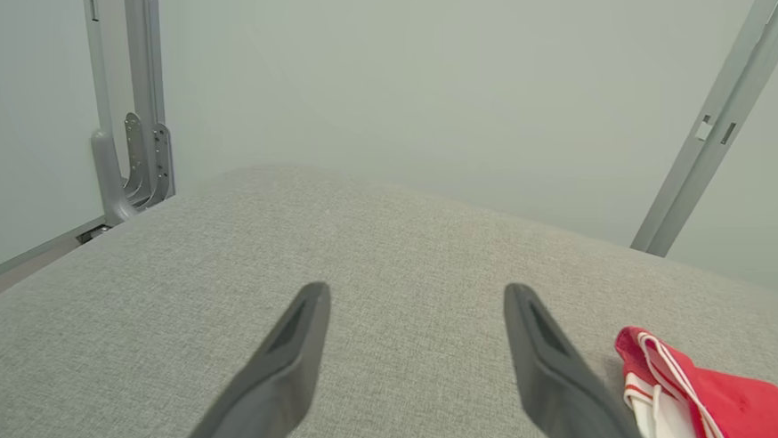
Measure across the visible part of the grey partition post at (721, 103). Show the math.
Physical span ≈ 6.2 cm
Opposite edges: (708, 97), (746, 116)
Apparent span = √((746 − 708)² + (116 − 97)²) = 42 px
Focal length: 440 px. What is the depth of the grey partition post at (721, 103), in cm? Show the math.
Distance from the camera = focal length × physical span / apparent span = 440 × 6.2 / 42 = 65.0 cm
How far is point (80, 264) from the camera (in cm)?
28.8
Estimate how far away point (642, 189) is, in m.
0.732
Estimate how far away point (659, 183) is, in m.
0.721
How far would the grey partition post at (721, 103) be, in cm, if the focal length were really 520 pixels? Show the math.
Distance from the camera = focal length × physical span / apparent span = 520 × 6.2 / 42 = 76.8 cm
